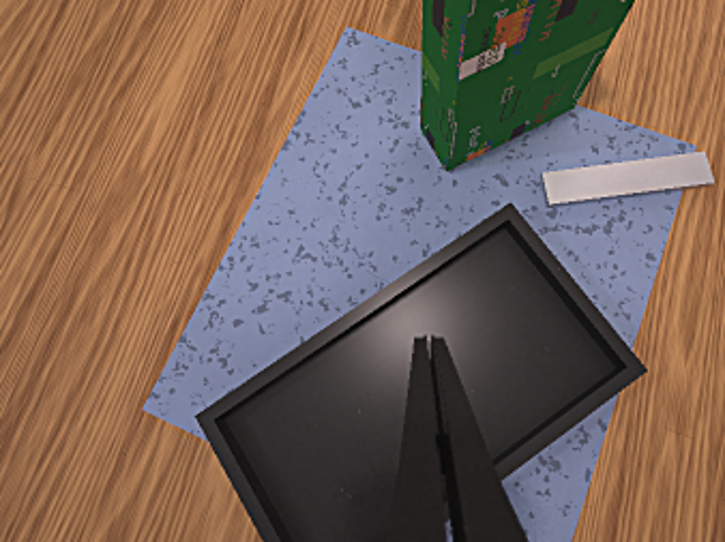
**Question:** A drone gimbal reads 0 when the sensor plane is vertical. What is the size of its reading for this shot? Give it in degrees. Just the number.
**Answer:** 75

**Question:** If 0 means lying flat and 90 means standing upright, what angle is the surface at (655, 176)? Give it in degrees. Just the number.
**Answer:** 1

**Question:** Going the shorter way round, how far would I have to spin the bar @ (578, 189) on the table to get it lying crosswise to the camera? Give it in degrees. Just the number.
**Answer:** 6

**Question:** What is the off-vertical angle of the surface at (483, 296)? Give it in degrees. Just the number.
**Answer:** 90

